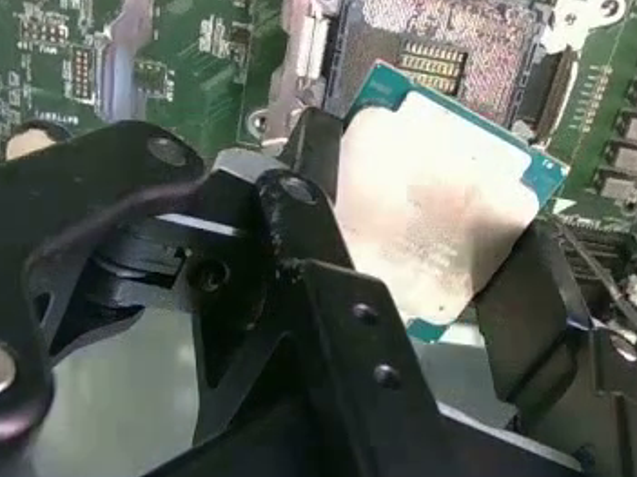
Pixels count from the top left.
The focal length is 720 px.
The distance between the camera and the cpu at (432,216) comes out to 15 cm.
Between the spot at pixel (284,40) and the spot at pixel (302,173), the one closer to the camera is the spot at pixel (302,173).
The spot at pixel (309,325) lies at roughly 8 cm from the camera.
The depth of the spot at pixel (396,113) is 14 cm.
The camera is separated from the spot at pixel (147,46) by 22 cm.
